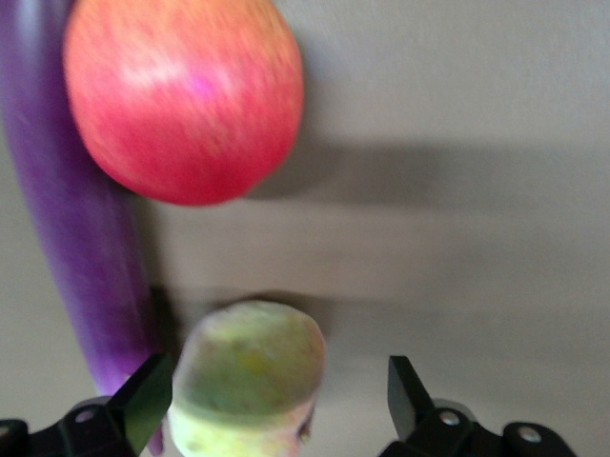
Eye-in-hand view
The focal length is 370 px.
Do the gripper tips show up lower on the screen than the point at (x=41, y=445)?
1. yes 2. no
2.

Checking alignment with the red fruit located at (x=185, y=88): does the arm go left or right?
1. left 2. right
1.

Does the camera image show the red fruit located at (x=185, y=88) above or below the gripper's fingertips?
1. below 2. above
2.

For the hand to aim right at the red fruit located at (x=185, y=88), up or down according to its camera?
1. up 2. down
1.

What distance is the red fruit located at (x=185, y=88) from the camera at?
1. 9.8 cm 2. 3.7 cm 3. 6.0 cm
1.

